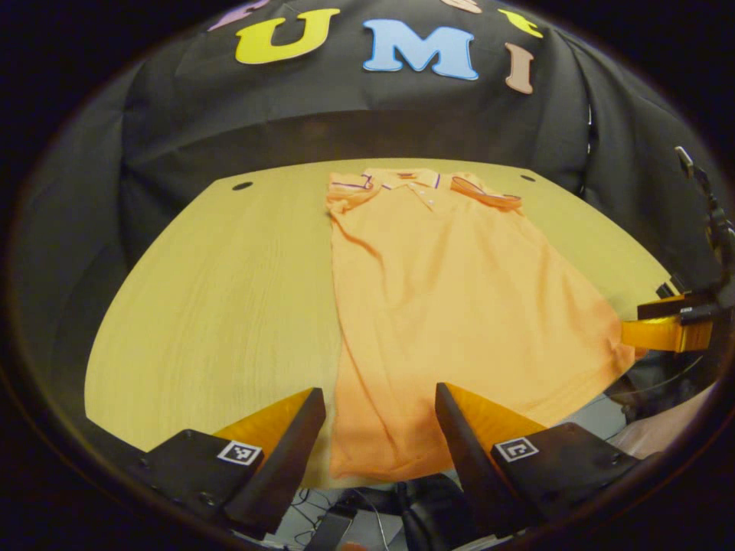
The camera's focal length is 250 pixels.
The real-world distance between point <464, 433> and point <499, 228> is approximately 35.5 centimetres.
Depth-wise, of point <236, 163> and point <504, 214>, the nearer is point <504, 214>.
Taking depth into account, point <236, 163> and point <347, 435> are 85.3 centimetres apart.
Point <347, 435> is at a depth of 13.9 centimetres.
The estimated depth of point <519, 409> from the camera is 14.2 centimetres.
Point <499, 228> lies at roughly 34.5 centimetres from the camera.
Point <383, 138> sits 65.6 centimetres from the camera.
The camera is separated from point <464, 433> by 8.0 centimetres.
